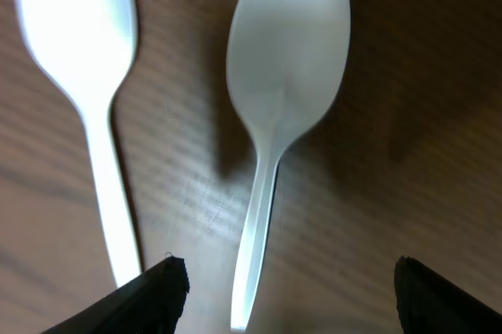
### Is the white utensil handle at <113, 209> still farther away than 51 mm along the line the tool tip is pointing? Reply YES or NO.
NO.

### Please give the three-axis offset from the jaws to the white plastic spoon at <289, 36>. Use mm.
Go 2 mm right, 68 mm up and 34 mm forward.

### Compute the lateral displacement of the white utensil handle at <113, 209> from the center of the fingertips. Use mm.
From here, 72 mm left.

